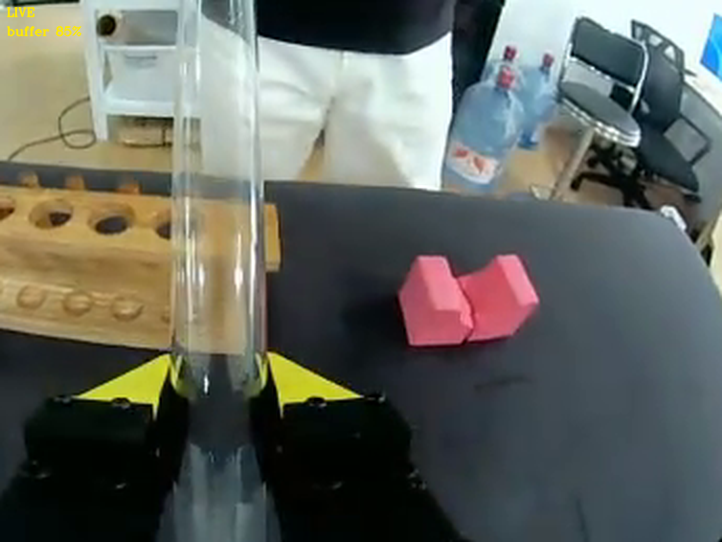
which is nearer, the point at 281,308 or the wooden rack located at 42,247 Measured from the camera, the closer of the point at 281,308 and the wooden rack located at 42,247 is the wooden rack located at 42,247.
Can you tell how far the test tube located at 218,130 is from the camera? The test tube located at 218,130 sits 0.096m from the camera.
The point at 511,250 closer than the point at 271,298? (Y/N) N.
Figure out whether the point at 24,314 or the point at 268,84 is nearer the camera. Of the point at 24,314 and the point at 268,84, the one nearer the lens is the point at 24,314.
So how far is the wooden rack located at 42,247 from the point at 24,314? The wooden rack located at 42,247 and the point at 24,314 sit about 0.073m from each other.
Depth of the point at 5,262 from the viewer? The point at 5,262 has a depth from the camera of 0.205m.
